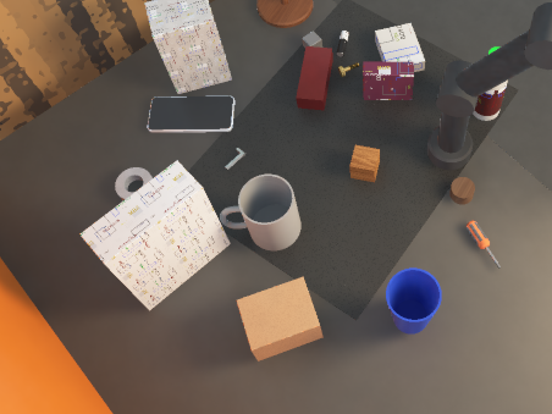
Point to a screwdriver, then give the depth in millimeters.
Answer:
[480, 238], 1126 millimeters

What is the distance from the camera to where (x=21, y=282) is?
1220 mm

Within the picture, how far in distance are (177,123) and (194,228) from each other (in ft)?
0.937

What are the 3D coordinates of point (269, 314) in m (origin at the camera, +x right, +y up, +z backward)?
(-0.008, -0.155, -1.072)

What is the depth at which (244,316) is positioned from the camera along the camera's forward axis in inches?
42.33

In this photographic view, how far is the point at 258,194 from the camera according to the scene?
1.168 meters

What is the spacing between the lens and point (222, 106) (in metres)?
1.302

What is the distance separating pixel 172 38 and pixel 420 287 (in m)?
0.562

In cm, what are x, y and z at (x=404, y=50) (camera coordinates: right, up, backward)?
(23.0, 28.2, -128.1)

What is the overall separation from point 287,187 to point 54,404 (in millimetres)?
450

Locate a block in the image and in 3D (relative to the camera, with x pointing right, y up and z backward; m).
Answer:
(364,163), at (0.145, 0.072, -1.182)

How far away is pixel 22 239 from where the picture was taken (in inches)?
49.27

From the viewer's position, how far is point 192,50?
4.061 ft

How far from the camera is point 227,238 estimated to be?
1.178m

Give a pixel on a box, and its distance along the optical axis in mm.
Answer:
(279, 319), 1067 mm

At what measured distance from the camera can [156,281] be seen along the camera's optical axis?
111.6cm
